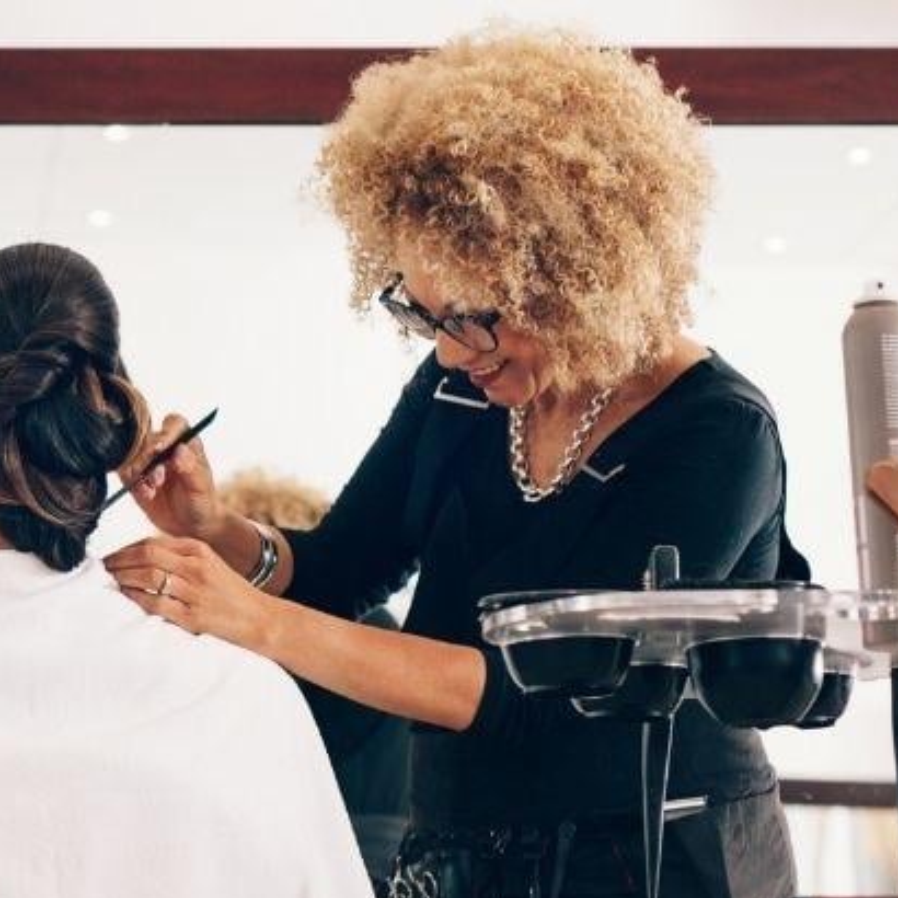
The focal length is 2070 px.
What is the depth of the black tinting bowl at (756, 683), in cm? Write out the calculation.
Opposite edges: (692, 683), (822, 683)
Real size ≈ 7.6 cm
Size in pixels = 822 − 692 = 130 px
Depth = focal length × real size ÷ size in pixels = 2070 × 7.6 ÷ 130 = 121.0 cm
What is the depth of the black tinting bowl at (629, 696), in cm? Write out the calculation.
Opposite edges: (572, 698), (684, 698)
Real size ≈ 7.2 cm
Size in pixels = 684 − 572 = 112 px
Depth = focal length × real size ÷ size in pixels = 2070 × 7.2 ÷ 112 = 133.1 cm
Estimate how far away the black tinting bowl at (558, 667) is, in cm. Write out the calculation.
Opposite edges: (502, 659), (632, 653)
Real size ≈ 7.9 cm
Size in pixels = √((632 − 502)² + (659 − 653)²) = 130 px
Depth = focal length × real size ÷ size in pixels = 2070 × 7.9 ÷ 130 = 125.8 cm
